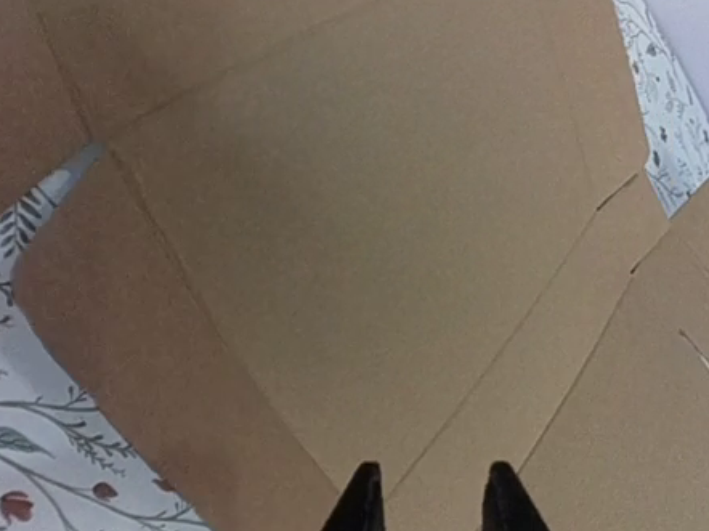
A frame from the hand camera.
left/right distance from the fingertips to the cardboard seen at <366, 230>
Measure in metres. 0.030 to the left
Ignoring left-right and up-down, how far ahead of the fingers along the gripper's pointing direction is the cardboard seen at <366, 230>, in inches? 5.6
